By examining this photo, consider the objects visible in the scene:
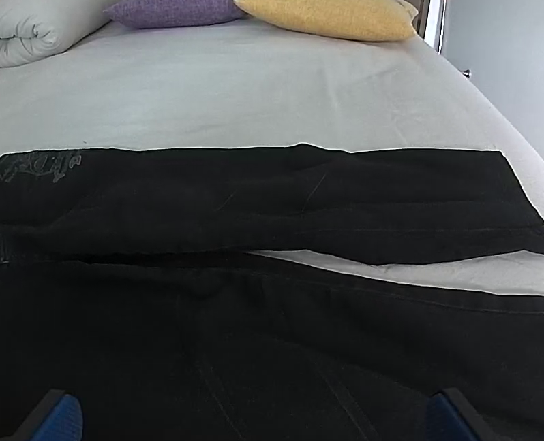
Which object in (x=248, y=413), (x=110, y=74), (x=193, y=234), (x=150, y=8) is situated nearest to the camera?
(x=248, y=413)

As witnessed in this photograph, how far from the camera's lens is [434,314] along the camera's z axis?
0.313 metres

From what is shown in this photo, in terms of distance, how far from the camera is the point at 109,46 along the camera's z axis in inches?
41.52

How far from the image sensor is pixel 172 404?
0.254 m

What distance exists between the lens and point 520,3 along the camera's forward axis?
1.728m

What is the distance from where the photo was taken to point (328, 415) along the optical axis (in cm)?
25.0

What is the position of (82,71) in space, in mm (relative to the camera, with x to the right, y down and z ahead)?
(-439, -364, 889)

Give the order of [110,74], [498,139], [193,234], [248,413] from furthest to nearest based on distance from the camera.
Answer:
1. [110,74]
2. [498,139]
3. [193,234]
4. [248,413]

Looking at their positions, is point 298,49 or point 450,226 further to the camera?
point 298,49

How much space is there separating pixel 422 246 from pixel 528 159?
310 mm

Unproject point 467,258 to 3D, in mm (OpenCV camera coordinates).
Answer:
(185, 32, 369)

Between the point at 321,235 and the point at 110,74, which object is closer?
the point at 321,235

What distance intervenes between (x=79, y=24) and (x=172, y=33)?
0.303m

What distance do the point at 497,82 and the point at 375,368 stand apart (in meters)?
2.301

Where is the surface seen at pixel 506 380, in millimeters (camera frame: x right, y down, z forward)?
(175, 112, 263)

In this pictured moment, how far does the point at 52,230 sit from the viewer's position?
0.375 meters

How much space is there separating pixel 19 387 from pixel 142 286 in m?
0.131

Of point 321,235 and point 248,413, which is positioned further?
point 321,235

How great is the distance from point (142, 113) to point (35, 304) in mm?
430

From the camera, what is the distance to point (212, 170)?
48.8 cm

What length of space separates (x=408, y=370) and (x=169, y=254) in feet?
0.731

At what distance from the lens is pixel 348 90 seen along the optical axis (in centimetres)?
74.3

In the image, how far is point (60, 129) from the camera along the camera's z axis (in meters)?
0.637
